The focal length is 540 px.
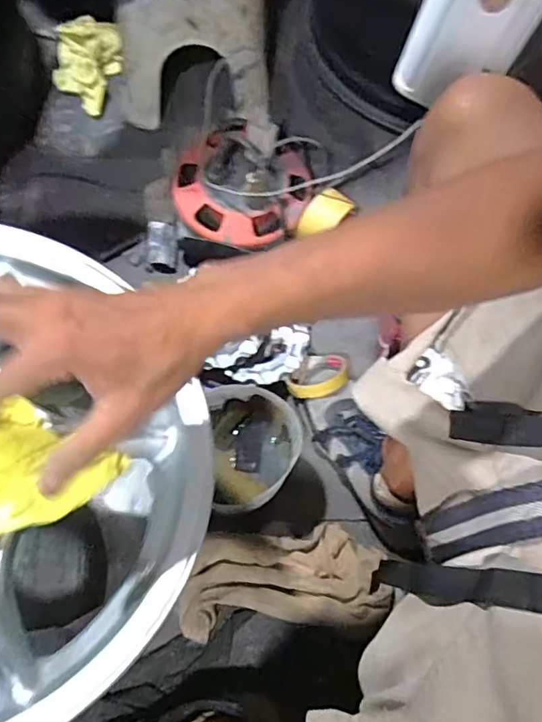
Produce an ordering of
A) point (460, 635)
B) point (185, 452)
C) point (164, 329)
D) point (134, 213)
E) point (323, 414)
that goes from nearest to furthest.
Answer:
point (164, 329) < point (460, 635) < point (185, 452) < point (323, 414) < point (134, 213)

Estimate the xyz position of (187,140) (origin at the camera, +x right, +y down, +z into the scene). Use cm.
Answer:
(-13.7, -35.1, 91.4)

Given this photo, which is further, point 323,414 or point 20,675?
point 323,414

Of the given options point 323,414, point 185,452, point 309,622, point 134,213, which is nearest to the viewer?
point 185,452

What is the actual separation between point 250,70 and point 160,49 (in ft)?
0.45

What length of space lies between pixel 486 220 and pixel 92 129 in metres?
0.80

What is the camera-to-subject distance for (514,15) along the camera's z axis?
52.6 cm

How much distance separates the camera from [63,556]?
1.643 ft

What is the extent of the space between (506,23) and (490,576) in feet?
1.60

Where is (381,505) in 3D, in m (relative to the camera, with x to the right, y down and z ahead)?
(0.133, 0.179, 0.636)

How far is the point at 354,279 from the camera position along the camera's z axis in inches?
12.67

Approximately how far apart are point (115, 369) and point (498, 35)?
0.49 meters

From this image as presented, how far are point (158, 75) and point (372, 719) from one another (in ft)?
2.92

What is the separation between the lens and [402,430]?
480mm

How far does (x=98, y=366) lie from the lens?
0.30 meters

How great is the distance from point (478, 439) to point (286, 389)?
1.118ft

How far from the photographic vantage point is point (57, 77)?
942 millimetres

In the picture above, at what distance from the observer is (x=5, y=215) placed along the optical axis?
860mm

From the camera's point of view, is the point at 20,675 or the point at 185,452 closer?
the point at 20,675

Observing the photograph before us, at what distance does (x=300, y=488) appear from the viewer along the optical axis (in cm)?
72.0

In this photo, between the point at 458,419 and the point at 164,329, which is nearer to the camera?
the point at 164,329

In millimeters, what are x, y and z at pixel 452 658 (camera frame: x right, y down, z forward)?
(123, 204, 347)

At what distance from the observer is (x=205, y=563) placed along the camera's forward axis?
62.6 centimetres
